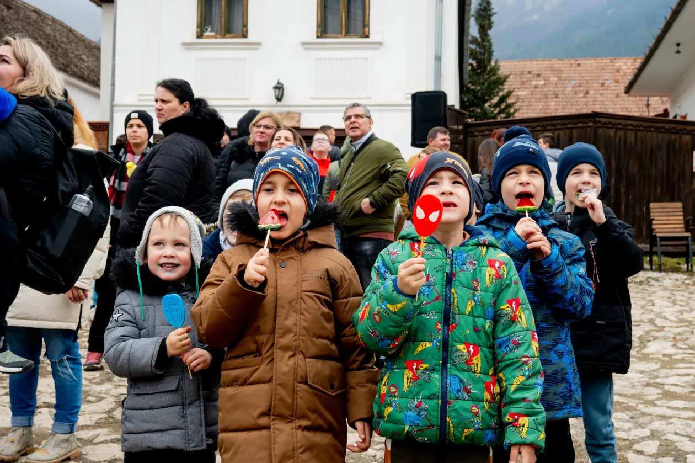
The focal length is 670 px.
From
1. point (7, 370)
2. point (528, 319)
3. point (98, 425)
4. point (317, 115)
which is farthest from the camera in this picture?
point (317, 115)

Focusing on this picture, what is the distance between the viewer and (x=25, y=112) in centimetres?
313

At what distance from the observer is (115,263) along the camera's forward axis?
3.01 metres

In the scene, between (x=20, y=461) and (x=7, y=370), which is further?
(x=20, y=461)

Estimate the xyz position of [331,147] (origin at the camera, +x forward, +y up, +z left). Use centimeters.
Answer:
(784, 98, 18)

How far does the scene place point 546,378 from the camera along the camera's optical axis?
8.95 feet

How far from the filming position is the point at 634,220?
1496 cm

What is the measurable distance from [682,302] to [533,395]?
332 inches

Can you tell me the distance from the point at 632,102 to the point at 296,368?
36555mm

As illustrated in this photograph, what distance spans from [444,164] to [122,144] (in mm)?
4437

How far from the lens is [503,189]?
296 centimetres

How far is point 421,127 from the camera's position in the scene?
9609 mm

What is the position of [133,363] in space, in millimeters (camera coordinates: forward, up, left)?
(2771, -545, 883)

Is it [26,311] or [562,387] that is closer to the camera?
[562,387]

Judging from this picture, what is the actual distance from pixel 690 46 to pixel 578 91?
1928cm

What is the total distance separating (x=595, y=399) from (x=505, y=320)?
3.58 ft

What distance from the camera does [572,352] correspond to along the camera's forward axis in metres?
2.82

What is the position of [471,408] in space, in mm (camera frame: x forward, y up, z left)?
(2246, -593, -415)

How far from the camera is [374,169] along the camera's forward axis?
5816 mm

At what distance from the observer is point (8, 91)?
3.43 m

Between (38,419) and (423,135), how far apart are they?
6.51m

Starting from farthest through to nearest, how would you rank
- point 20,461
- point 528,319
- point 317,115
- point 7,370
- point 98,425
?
point 317,115, point 98,425, point 20,461, point 7,370, point 528,319

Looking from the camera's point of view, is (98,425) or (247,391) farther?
(98,425)
